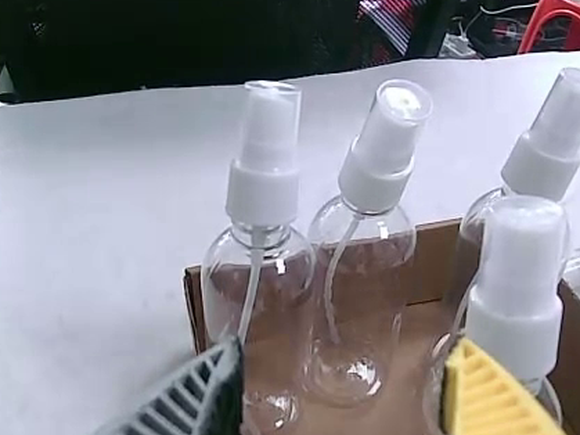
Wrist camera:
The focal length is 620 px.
Looking at this photo, what's the depth of pixel (165, 211) (centimeters)? Number only.
Answer:
39.5
How far away does pixel (461, 176) sit from the point where this was shot (centimeters)? Number only.
Answer:
43.1
Check: pixel (449, 76) nearer than 23 centimeters to camera? Reply YES or NO.
Answer:
NO
how far away is pixel (571, 144) from the camera in this shot
(in centimeters) Number only.
Answer:
20.5
Can you estimate how far pixel (254, 50) is from pixel (13, 28) (centimeters)? Number only.
Answer:
22.0
